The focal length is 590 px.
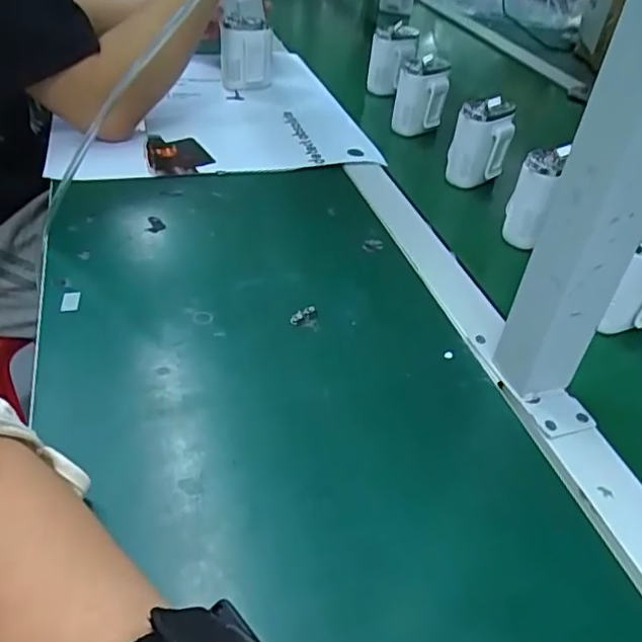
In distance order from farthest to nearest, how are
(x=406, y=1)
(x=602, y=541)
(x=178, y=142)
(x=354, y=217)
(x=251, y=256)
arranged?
(x=406, y=1), (x=178, y=142), (x=354, y=217), (x=251, y=256), (x=602, y=541)

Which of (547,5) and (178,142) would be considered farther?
(547,5)

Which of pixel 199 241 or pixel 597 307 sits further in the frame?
pixel 199 241

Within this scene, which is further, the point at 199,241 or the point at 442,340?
the point at 199,241

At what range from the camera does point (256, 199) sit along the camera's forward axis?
1.894ft

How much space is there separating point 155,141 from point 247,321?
12.56 inches

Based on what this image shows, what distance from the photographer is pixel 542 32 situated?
4.062 feet

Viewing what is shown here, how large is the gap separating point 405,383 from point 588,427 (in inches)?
4.71

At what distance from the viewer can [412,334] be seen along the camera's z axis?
0.447 metres

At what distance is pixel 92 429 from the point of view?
35.8 cm

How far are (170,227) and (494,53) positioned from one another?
1.087 metres

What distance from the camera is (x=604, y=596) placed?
0.313 m

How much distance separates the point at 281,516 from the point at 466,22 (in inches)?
48.22

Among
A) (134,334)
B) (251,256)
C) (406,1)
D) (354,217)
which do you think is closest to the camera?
(134,334)

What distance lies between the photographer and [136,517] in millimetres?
311

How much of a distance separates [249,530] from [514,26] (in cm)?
122.4

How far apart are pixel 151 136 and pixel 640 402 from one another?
1.805 ft

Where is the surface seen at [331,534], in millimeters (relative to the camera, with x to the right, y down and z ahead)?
(6, 118, 329)

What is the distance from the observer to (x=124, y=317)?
1.457 feet

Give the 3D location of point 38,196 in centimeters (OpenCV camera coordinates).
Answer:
(-34.2, -15.0, 72.1)

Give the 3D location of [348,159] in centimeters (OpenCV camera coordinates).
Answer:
(3.1, -17.8, 65.6)

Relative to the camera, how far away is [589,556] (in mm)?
326

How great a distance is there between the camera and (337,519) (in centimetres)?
33.4
